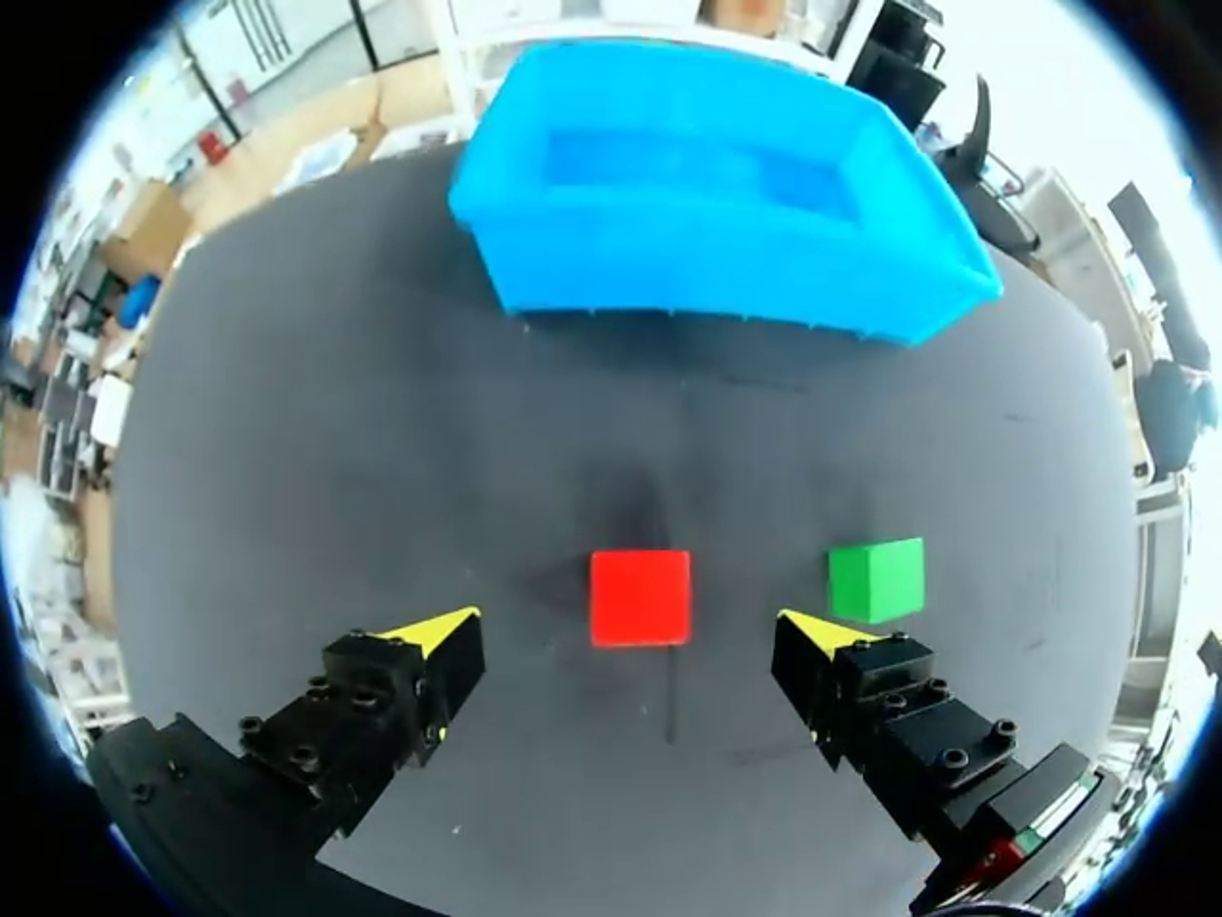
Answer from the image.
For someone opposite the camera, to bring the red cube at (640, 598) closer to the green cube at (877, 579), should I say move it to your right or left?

Left.

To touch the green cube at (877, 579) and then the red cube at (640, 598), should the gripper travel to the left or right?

Left.

